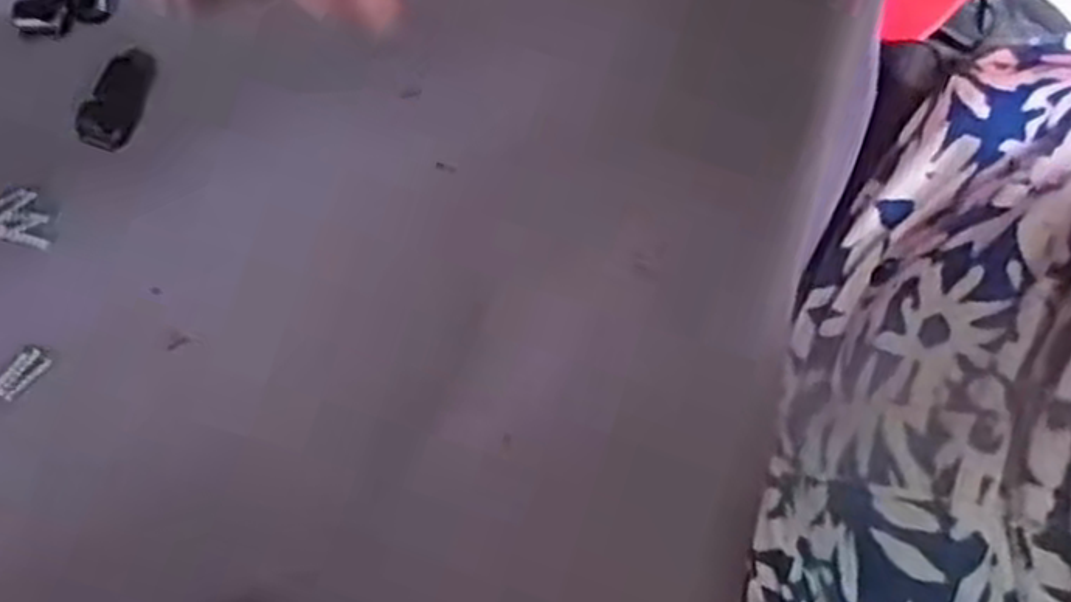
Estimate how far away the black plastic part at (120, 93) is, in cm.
32.0
